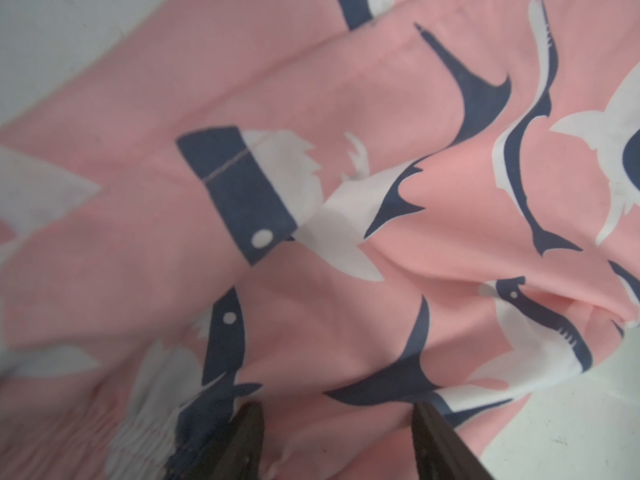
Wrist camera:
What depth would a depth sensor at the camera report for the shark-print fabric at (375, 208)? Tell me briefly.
The shark-print fabric at (375, 208) sits about 114 mm away.
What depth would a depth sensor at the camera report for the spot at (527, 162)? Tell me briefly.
The spot at (527, 162) sits about 143 mm away.
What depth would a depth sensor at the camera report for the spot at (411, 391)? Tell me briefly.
The spot at (411, 391) sits about 106 mm away.
